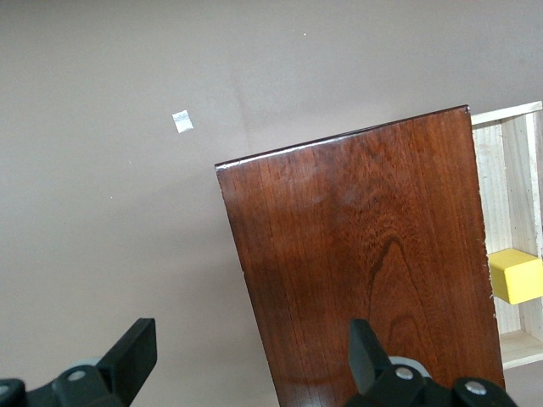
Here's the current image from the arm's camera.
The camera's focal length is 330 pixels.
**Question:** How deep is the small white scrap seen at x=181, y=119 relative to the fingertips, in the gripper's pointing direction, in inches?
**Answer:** Approximately 14.2 in.

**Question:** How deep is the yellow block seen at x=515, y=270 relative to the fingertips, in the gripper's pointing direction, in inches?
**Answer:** Approximately 9.1 in.

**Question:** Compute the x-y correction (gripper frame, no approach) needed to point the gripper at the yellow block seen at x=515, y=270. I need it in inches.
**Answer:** Right 12.0 in / down 1.4 in.

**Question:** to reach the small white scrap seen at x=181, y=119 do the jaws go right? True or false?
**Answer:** False.

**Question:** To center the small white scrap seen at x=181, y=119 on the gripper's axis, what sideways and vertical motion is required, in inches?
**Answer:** Left 5.2 in / up 6.6 in.

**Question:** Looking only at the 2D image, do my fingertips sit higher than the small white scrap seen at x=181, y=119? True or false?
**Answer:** False.

